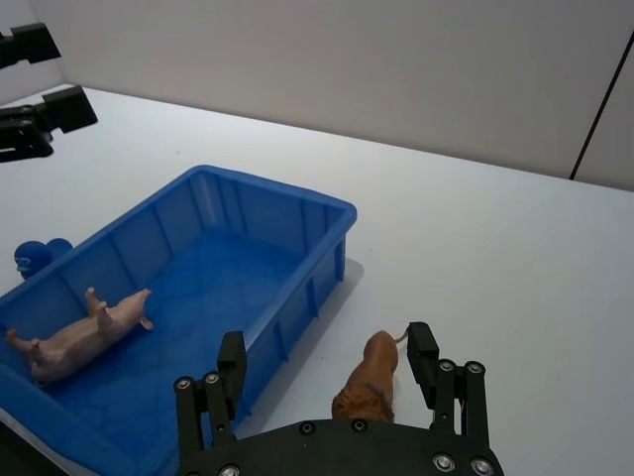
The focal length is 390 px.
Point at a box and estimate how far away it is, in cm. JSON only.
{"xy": [268, 189], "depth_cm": 35.4}
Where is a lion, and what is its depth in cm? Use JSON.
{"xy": [371, 381], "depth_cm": 22.7}
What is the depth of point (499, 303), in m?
0.33
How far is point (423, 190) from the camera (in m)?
0.46
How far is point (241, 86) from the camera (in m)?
0.61
